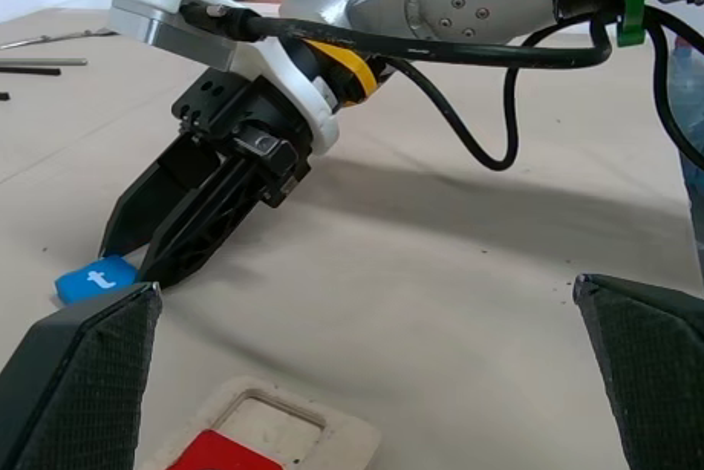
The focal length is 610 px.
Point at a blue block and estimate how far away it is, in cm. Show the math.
Pixel: (106, 276)
Opposite edges: (58, 290), (134, 267)
Apparent size = √((134 - 58)² + (290 - 267)²) = 79 px
Real size ≈ 3.2 cm
Distance from the camera = focal length × real size / apparent size = 610 × 3.2 / 79 = 24.7 cm
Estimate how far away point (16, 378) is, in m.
0.068
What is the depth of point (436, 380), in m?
0.212
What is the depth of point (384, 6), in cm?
26.6
